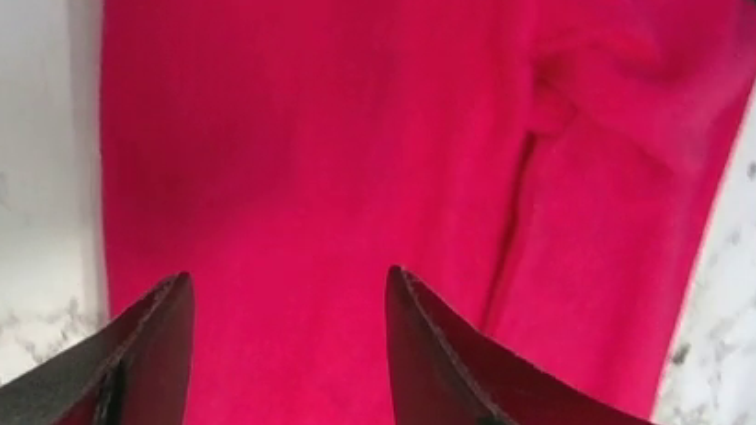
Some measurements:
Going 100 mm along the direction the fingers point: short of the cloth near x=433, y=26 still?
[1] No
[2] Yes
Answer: 1
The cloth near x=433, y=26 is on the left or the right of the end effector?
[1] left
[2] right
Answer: 2
